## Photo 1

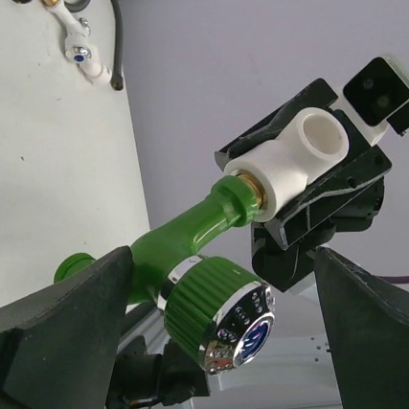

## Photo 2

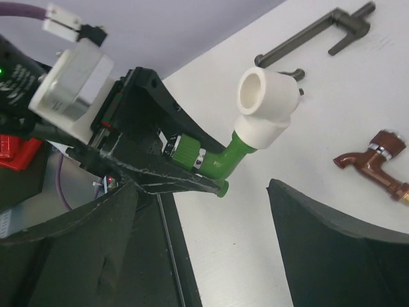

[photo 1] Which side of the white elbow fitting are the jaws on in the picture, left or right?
left
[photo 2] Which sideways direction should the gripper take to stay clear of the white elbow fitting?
left
